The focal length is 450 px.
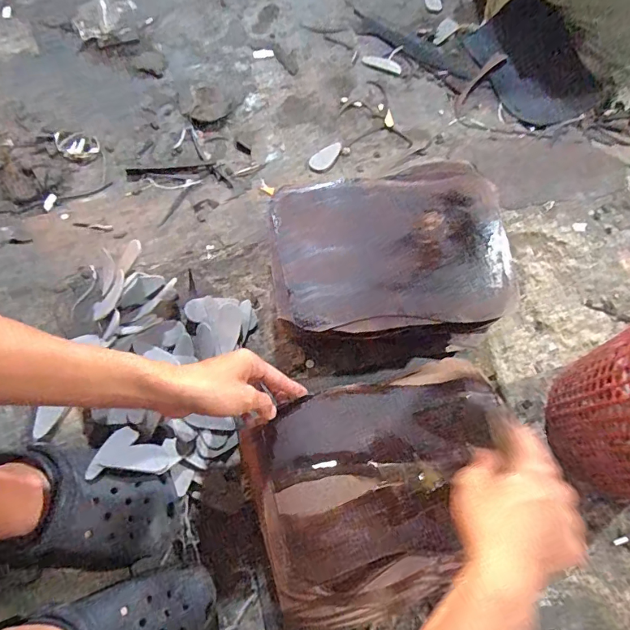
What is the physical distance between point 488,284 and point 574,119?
0.50m

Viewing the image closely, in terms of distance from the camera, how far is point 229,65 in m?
0.80

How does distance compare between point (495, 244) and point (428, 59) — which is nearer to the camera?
point (495, 244)

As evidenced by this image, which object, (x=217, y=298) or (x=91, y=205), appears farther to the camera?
(x=91, y=205)

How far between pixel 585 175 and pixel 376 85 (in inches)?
15.27

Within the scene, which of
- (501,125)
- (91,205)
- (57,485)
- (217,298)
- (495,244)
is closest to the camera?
(57,485)

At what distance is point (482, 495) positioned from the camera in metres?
0.34

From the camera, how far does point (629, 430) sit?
0.42m

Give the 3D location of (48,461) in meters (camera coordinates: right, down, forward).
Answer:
(-0.283, 0.156, 0.480)

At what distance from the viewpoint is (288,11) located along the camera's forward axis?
2.750 ft

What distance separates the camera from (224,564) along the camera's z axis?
52.5cm

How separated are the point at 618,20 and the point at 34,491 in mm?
1088

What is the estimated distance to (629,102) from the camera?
2.663 feet

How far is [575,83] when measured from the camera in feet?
2.69

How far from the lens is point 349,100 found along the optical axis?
0.81 meters

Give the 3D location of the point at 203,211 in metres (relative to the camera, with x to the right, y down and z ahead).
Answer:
(-0.167, -0.155, 0.680)

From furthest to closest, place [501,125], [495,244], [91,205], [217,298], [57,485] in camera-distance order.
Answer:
[501,125] > [91,205] > [217,298] > [495,244] > [57,485]

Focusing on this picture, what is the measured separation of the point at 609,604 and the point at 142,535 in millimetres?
542

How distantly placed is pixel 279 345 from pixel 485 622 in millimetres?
383

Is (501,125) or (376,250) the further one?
(501,125)

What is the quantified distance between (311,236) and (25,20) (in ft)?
2.21

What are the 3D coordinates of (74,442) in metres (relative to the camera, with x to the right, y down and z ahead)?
(-0.286, 0.151, 0.536)

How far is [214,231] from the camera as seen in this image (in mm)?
654
